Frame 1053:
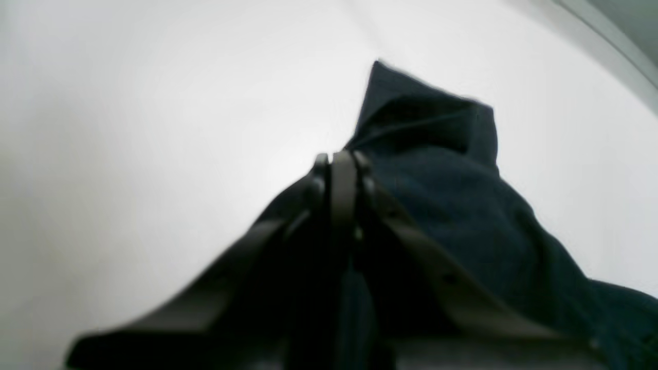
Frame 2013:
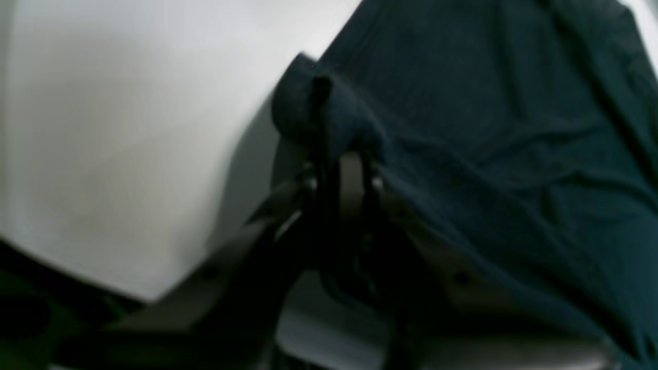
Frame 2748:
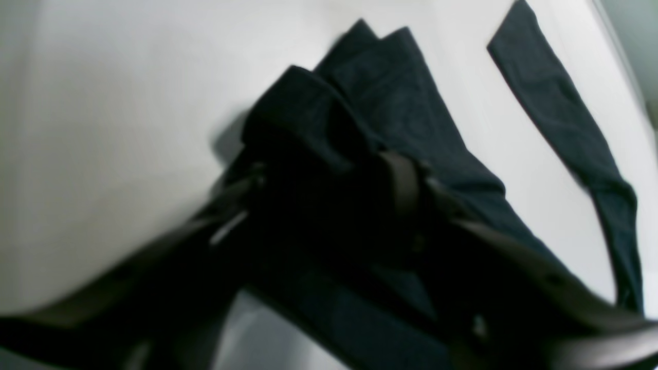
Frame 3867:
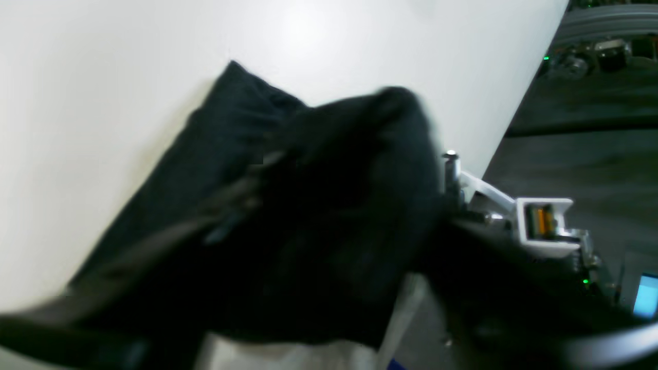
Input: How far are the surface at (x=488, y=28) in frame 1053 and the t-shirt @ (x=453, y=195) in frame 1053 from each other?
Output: about 0.204 meters
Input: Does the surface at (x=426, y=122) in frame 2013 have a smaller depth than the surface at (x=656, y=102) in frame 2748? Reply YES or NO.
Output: YES
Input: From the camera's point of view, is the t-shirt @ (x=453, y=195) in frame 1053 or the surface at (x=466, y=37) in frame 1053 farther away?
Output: the surface at (x=466, y=37) in frame 1053
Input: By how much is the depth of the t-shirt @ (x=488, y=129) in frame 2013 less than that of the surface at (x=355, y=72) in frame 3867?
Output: 0.036 meters
